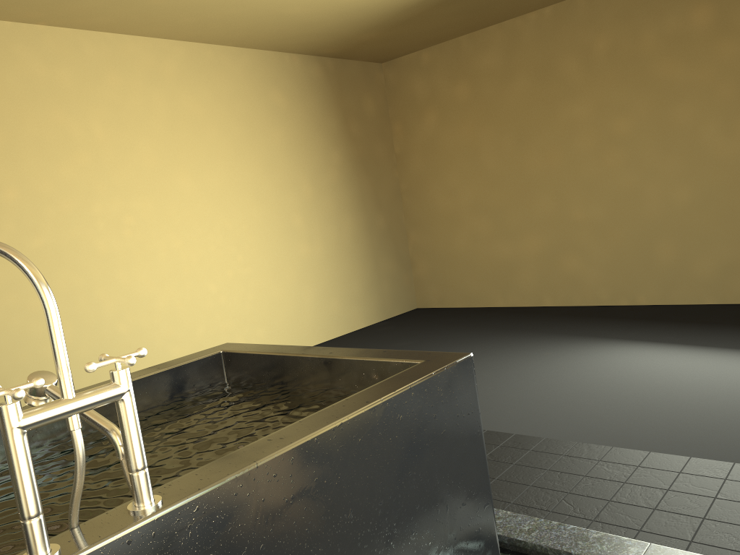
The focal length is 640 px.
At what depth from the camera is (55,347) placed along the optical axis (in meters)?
0.93

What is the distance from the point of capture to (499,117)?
6041mm

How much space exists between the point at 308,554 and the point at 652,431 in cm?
214

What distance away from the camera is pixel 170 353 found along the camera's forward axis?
4761 millimetres

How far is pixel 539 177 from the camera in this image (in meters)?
5.89

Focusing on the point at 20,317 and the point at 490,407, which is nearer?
the point at 490,407

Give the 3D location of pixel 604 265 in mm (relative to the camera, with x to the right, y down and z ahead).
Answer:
(2061, -19, 5631)

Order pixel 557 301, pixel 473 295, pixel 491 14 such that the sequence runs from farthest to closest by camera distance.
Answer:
pixel 473 295 → pixel 557 301 → pixel 491 14

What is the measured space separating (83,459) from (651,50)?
5.32 metres

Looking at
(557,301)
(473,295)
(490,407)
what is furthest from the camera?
(473,295)

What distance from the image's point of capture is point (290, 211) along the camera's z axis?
226 inches

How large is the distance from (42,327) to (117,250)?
718 millimetres

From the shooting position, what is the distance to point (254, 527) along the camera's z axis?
3.69ft

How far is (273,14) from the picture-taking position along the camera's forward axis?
15.4 ft

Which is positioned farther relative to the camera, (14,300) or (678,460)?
(14,300)

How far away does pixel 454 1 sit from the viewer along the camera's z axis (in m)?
5.01

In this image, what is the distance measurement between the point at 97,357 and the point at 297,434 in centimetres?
354

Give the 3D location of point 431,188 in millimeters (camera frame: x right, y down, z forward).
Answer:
(643, -828, 6672)

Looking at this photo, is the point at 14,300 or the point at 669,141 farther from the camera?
the point at 669,141

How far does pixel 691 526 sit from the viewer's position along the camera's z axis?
81.3 inches

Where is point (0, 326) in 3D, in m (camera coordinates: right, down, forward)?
(-2.25, 0.36, 3.91)

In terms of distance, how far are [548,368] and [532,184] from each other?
2398 millimetres

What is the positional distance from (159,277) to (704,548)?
3.86 meters
